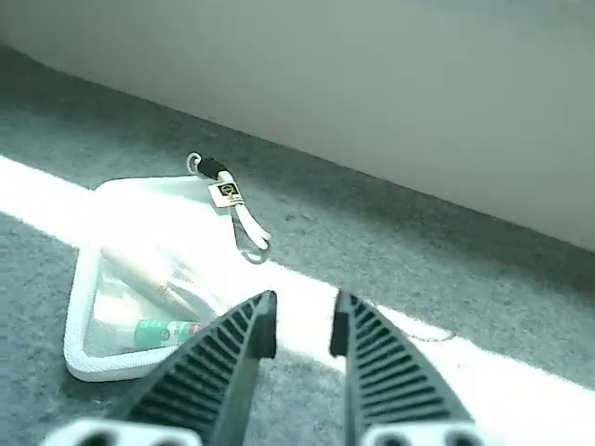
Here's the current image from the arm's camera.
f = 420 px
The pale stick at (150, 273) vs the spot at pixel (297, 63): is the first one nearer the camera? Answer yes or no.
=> yes
